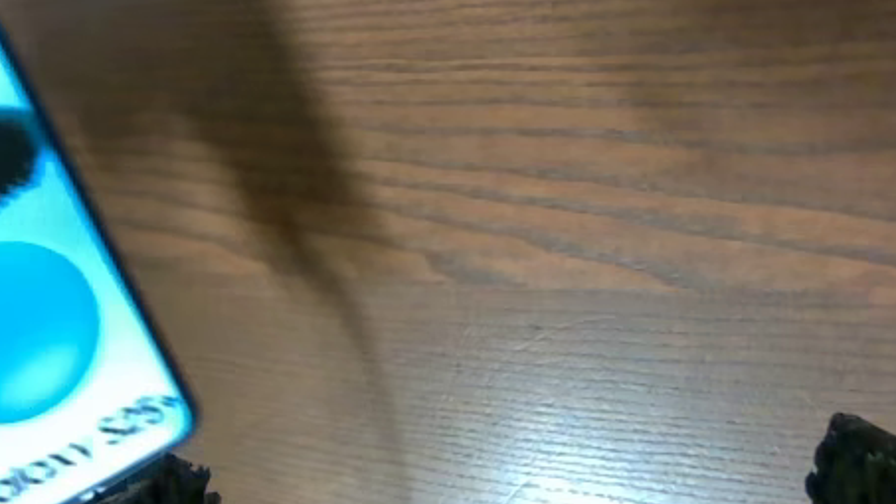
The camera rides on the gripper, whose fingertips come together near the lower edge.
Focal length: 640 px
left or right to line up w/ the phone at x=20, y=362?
Left.

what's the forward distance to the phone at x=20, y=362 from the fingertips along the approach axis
About 0.088 m.

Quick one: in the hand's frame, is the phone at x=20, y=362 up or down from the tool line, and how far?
Down: 0.036 m.

